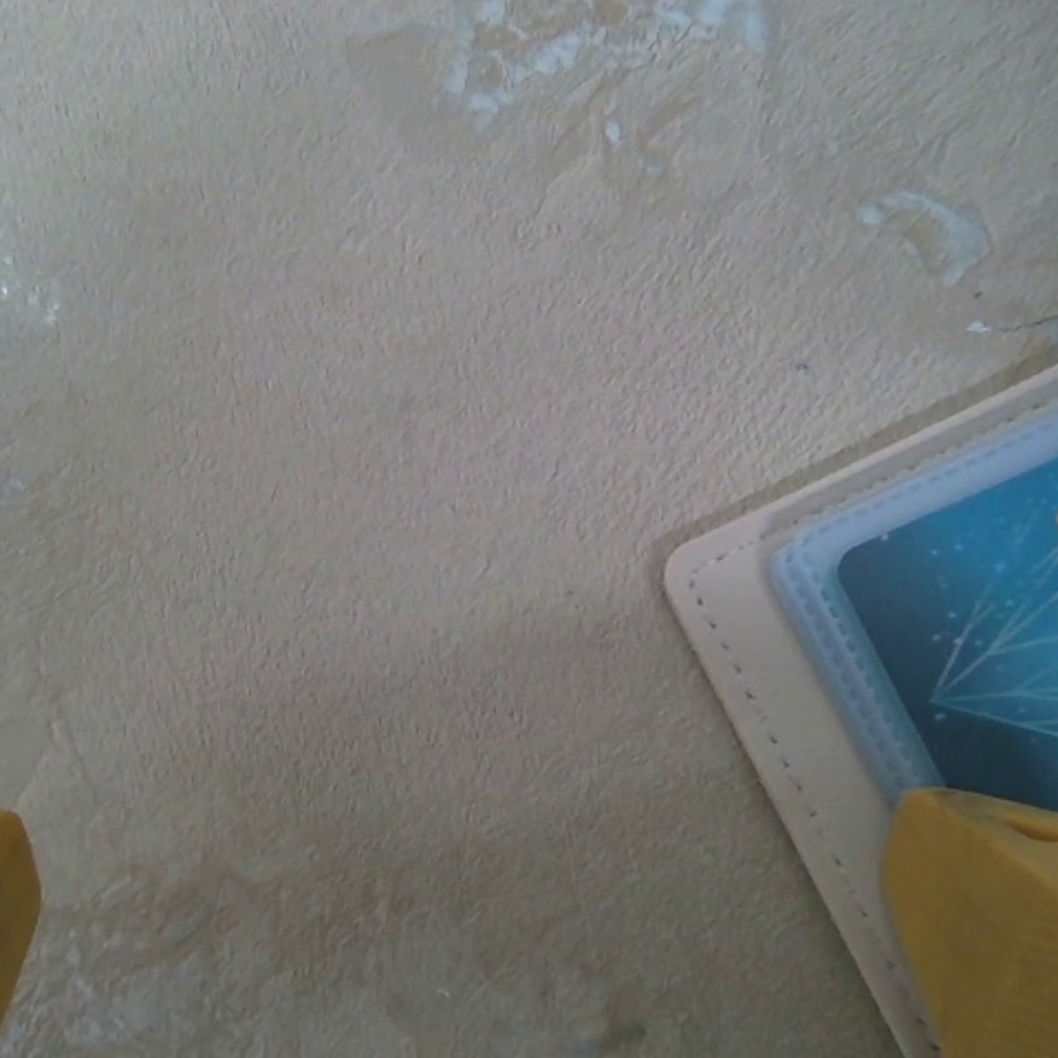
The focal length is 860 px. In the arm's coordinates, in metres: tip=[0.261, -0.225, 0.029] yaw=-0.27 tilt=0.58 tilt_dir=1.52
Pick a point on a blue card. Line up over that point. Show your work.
Blue card: at (1026, 618)
Going straight down, the gripper lands at: (466, 808)
Gap right in the picture: about 0.063 m
Gap up in the picture: about 0.025 m
Picture right, in the arm's axes = (cos(yaw), sin(yaw)) = (cos(-0.27), sin(-0.27)) = (0.964, -0.267)
Picture up, in the arm's axes = (-sin(yaw), cos(yaw)) = (0.267, 0.964)
Move = gap right * picture right + gap up * picture up = 0.063 * (0.964, -0.267) + 0.025 * (0.267, 0.964) = (0.067, 0.007) m
Goal = tip + move = (0.261, -0.225) + (0.067, 0.007) = (0.328, -0.218) m
Distance to move = sqrt(0.067^2 + 0.007^2) = 0.067 m
Lined up to begin with (within 0.02 m)? 0.067 >= 0.02, so no
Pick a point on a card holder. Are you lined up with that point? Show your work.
Card holder: at (752, 640)
Going straight down, the gripper lands at: (466, 808)
Gap right in the picture: about 0.034 m
Gap up in the picture: about 0.022 m
Picture right, in the arm's axes = (cos(yaw), sin(yaw)) = (cos(-0.27), sin(-0.27)) = (0.964, -0.267)
Picture up, in the arm's axes = (-sin(yaw), cos(yaw)) = (0.267, 0.964)
Move = gap right * picture right + gap up * picture up = 0.034 * (0.964, -0.267) + 0.022 * (0.267, 0.964) = (0.039, 0.012) m
Goal = tip + move = (0.261, -0.225) + (0.039, 0.012) = (0.300, -0.213) m
Distance to move = sqrt(0.039^2 + 0.012^2) = 0.041 m
Lined up (within 0.02 m)? 0.041 >= 0.02, so no
